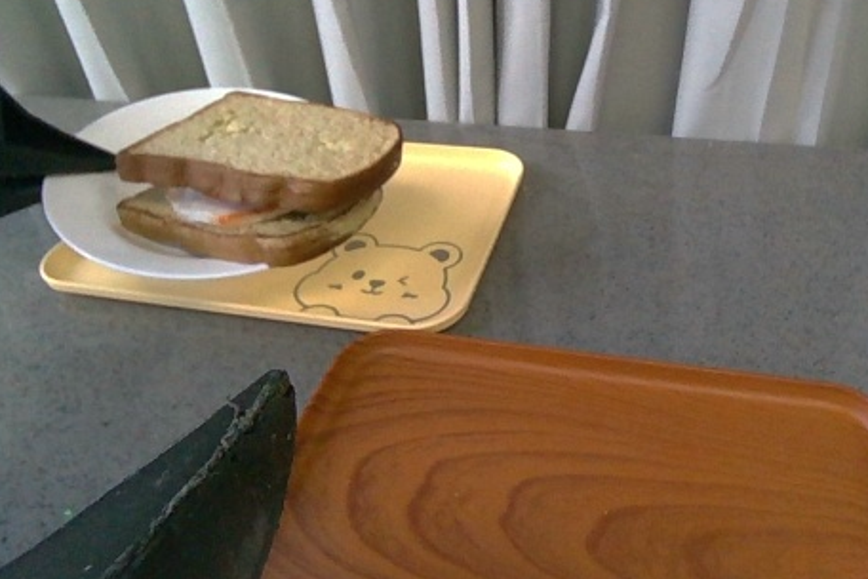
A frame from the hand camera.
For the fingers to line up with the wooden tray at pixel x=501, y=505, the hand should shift 0.030 meters to the left.
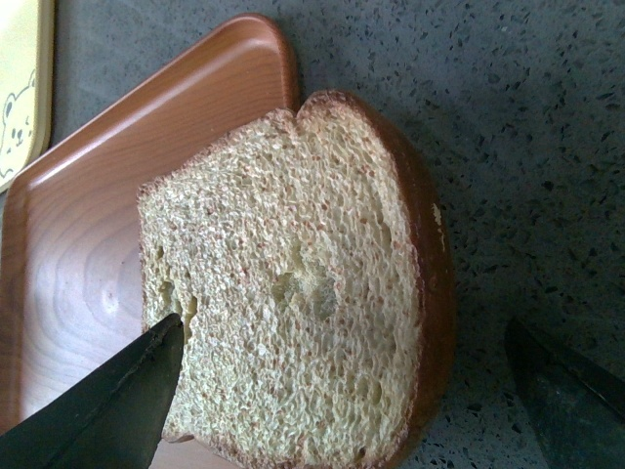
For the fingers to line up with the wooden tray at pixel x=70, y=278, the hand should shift 0.169 meters to the left.
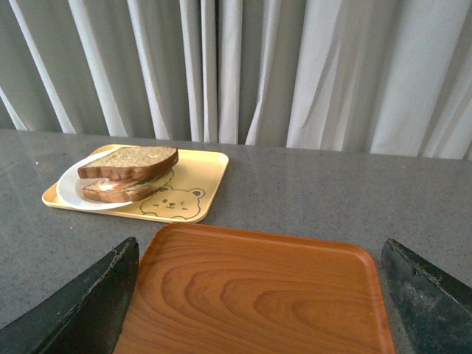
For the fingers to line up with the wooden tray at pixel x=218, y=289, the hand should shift 0.030 meters to the left.
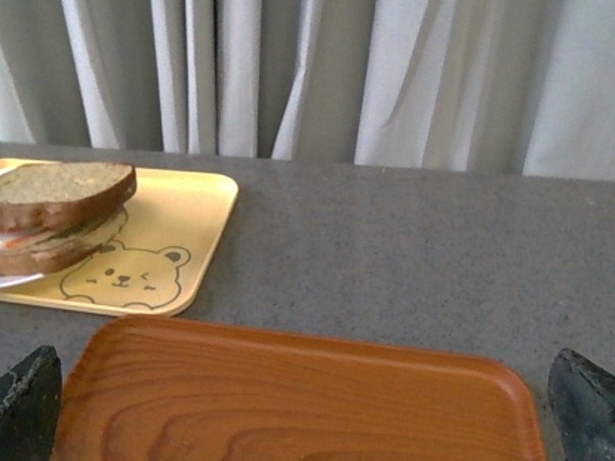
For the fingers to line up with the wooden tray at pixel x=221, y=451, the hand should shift 0.030 meters to the left.
